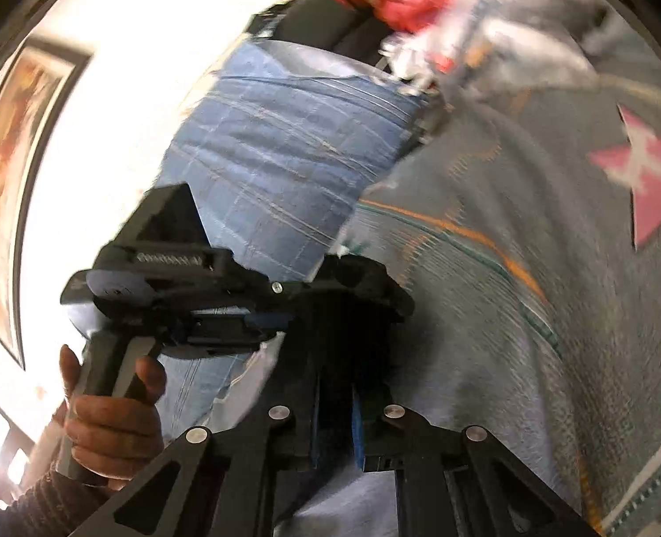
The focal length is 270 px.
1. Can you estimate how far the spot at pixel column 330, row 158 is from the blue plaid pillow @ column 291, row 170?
Roughly 7.2 cm.
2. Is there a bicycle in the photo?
No, there isn't.
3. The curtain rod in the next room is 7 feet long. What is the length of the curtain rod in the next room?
The curtain rod in the next room is 7 feet long.
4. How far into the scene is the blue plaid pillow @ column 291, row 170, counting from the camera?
Roughly 46.5 cm.
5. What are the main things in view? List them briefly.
Hand-held black gripper, hand, blue plaid fabric, grey fabric, framed picture
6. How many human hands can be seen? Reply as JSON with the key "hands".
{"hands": 1}
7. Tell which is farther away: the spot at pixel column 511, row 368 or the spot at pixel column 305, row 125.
The spot at pixel column 305, row 125.
